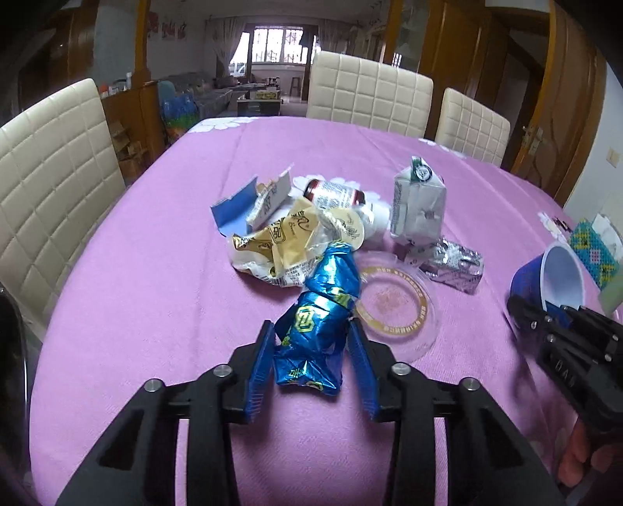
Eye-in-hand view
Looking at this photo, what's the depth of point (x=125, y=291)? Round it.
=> about 6 in
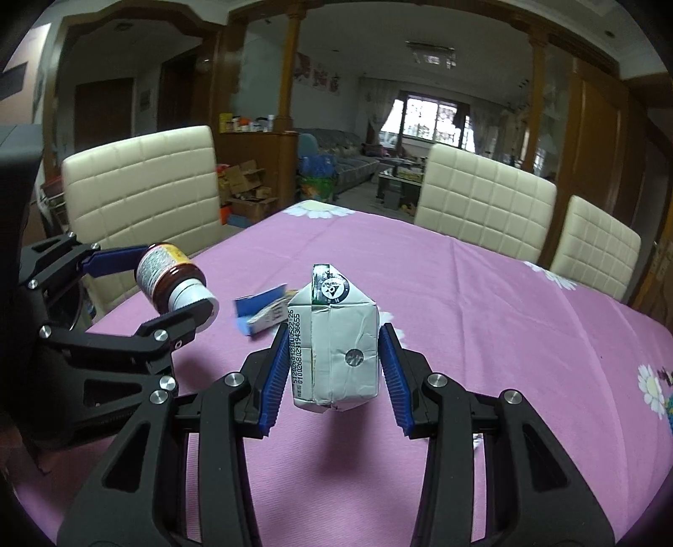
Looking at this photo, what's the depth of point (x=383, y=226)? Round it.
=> about 21 in
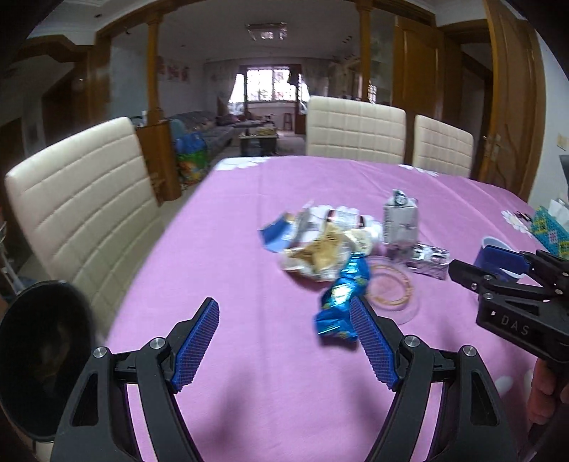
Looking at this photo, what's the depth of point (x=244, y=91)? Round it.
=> about 180 in
